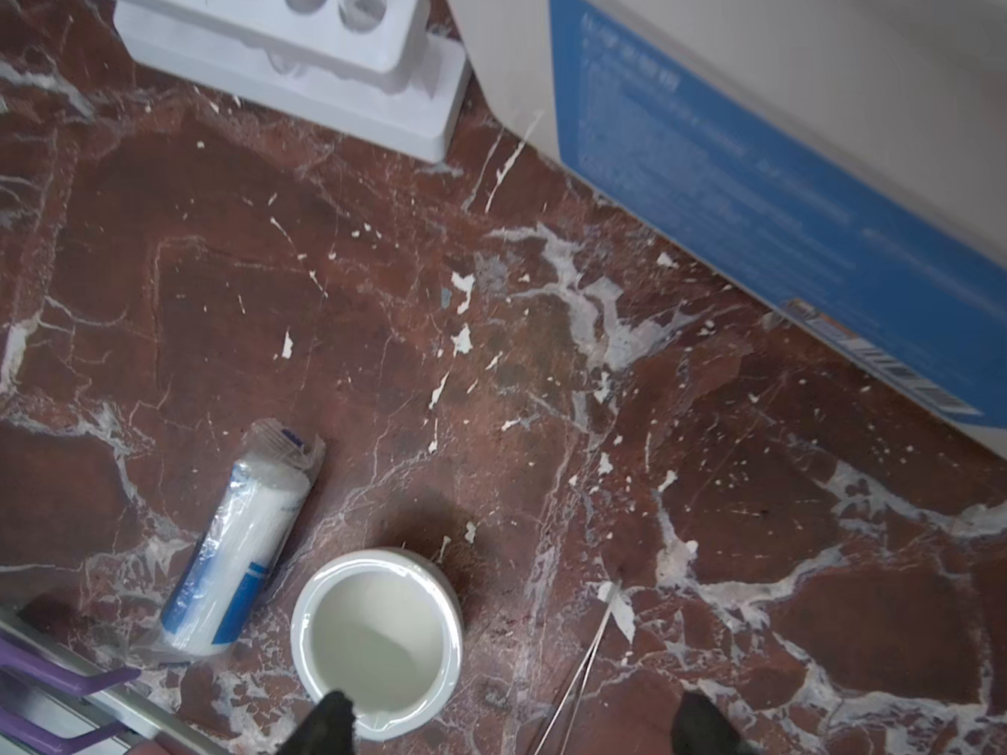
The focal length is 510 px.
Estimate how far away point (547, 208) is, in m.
0.224
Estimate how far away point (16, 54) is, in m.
0.243
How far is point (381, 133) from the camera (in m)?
0.221
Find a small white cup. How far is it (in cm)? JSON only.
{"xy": [375, 639], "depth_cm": 22.9}
